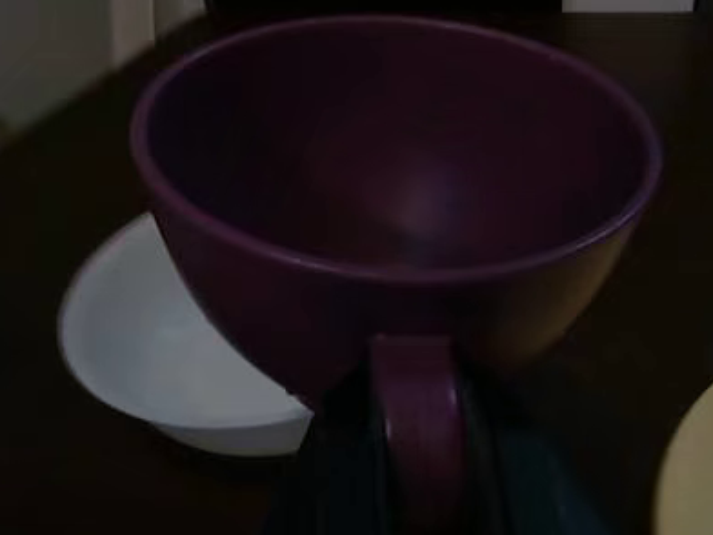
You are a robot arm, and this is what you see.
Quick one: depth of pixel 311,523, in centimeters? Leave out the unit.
7.3
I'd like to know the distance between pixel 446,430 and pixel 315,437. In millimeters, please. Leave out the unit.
17
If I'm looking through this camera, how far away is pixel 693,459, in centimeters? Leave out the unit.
22.6
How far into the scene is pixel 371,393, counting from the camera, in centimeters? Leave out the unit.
9.5
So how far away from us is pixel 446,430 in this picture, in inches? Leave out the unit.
3.6
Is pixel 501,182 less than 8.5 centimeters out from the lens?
no
